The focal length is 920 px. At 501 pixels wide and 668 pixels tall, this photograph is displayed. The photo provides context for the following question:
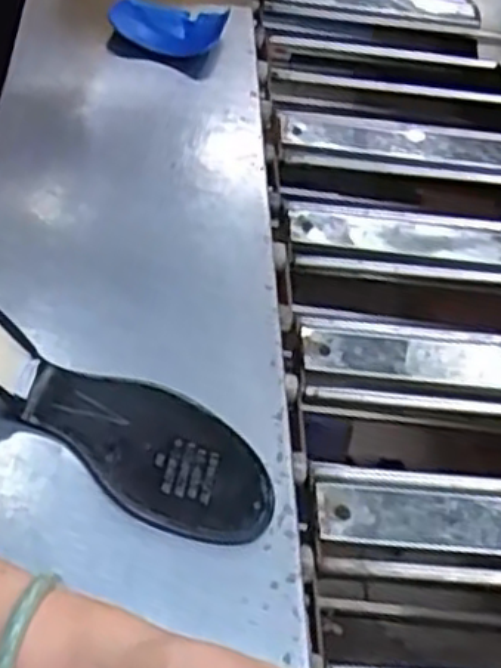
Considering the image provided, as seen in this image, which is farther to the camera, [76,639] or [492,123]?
[492,123]

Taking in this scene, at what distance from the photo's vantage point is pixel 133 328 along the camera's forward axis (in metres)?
0.66

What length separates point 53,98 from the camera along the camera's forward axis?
847 mm

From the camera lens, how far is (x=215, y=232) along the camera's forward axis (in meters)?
0.74

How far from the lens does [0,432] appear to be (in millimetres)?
598

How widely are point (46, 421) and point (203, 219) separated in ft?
0.78

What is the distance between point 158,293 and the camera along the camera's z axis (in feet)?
2.27

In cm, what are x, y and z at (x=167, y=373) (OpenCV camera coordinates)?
(-5.7, 2.6, 63.3)

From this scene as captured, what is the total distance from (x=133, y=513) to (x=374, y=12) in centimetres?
74.4

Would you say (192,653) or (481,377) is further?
(481,377)

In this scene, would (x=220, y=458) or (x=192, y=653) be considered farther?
(x=220, y=458)

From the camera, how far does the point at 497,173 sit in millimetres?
915

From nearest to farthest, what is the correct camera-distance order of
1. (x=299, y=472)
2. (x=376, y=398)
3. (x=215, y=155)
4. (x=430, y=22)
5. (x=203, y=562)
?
(x=203, y=562)
(x=299, y=472)
(x=376, y=398)
(x=215, y=155)
(x=430, y=22)

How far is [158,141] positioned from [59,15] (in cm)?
22.1

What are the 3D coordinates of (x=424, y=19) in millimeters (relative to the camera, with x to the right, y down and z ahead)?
(215, -382, 1100)

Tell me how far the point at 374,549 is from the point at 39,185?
0.39 metres

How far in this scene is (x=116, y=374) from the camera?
24.66 inches

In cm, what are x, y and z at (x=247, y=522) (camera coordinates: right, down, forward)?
(-0.3, 11.1, 58.2)

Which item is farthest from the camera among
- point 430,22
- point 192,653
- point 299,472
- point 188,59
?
point 430,22

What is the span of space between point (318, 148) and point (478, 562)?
0.41 meters

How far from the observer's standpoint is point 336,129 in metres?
0.90

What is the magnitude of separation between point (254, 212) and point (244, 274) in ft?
0.23

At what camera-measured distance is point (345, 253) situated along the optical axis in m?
0.79
